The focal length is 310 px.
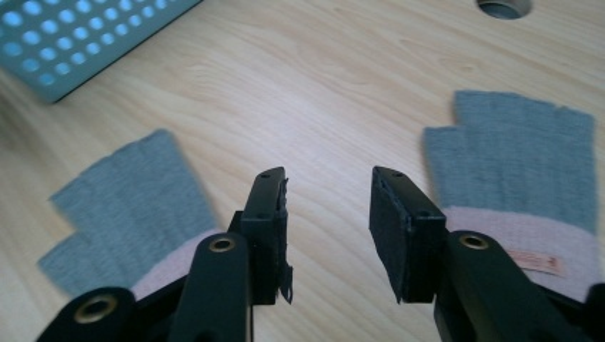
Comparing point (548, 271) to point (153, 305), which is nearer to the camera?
point (153, 305)

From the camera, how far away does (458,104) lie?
229mm

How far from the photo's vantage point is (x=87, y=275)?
7.68 inches

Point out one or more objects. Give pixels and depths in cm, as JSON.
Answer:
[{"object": "light blue perforated basket", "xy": [73, 34], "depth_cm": 25.2}]

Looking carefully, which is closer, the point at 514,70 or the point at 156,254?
the point at 156,254

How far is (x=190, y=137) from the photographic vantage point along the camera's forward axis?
243 mm

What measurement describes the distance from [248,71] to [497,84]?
0.206 meters

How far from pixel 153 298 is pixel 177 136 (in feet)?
0.662

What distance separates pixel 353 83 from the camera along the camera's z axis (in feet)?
0.846

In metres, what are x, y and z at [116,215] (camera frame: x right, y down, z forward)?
(-0.129, 0.031, 0.214)

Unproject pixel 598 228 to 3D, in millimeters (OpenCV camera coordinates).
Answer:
(182, 36, 189)

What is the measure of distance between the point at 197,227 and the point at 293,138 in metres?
0.093

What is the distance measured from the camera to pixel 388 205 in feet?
0.275

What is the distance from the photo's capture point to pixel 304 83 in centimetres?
26.2

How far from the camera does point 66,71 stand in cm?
26.3

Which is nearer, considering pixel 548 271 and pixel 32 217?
pixel 548 271

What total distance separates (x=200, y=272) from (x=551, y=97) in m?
0.287

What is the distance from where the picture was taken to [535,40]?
0.873ft
